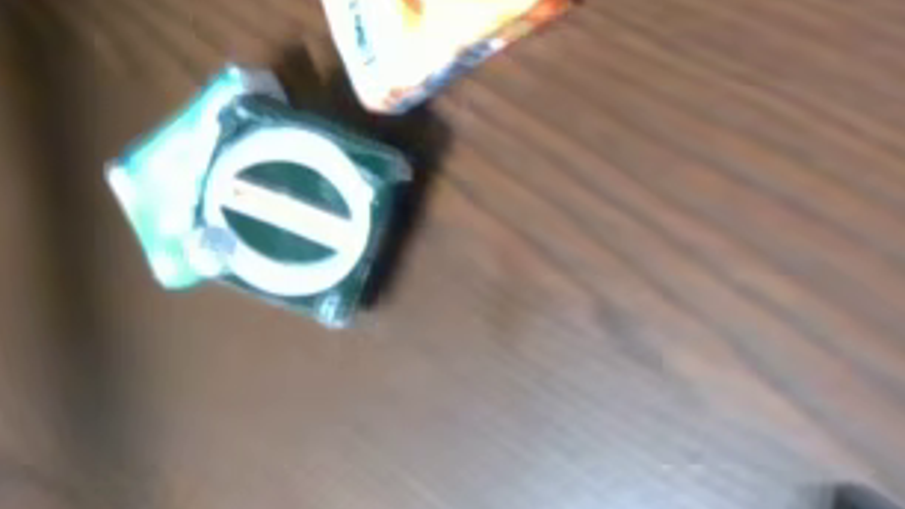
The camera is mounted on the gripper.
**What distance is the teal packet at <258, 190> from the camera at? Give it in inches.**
13 inches

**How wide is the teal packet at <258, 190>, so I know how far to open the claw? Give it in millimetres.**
66 millimetres

